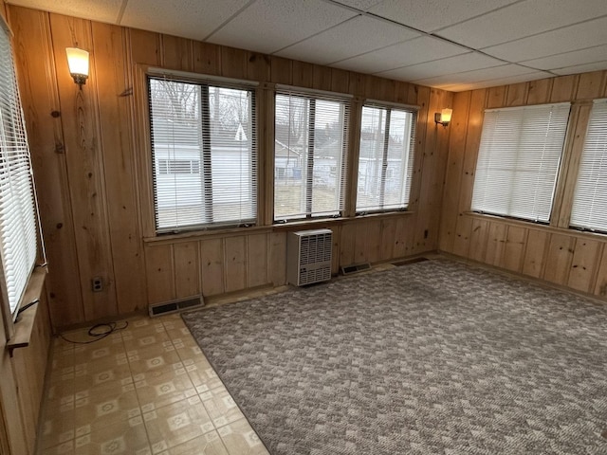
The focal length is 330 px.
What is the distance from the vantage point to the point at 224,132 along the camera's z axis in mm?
3182

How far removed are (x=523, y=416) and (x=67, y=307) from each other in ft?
11.1

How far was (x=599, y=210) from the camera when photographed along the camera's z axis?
11.9 ft

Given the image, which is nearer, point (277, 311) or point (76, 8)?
point (76, 8)

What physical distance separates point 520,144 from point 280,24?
3.44 m

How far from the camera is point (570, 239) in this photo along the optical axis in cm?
387

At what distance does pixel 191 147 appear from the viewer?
10.0 feet

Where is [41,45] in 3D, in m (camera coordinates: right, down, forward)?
(-1.86, -1.29, 2.37)

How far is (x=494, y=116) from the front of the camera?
445 centimetres

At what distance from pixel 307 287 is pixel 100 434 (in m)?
2.39

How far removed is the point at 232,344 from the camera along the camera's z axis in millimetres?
2652

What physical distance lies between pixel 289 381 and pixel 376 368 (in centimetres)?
64

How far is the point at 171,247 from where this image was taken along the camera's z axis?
3.13m

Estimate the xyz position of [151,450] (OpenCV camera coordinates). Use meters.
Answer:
(-0.78, 1.14, 1.70)

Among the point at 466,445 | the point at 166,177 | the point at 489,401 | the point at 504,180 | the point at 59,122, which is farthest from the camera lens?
the point at 504,180

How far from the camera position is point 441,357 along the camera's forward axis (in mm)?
2555

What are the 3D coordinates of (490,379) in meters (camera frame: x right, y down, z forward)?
(1.30, 1.06, 2.32)

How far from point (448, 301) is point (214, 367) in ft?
8.20

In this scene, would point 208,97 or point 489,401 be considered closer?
point 489,401

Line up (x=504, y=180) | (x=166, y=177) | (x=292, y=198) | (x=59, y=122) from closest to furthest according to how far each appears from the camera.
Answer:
(x=59, y=122)
(x=166, y=177)
(x=292, y=198)
(x=504, y=180)

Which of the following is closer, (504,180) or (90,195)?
(90,195)

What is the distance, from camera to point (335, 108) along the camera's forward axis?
12.6ft

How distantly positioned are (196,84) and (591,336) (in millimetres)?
4164
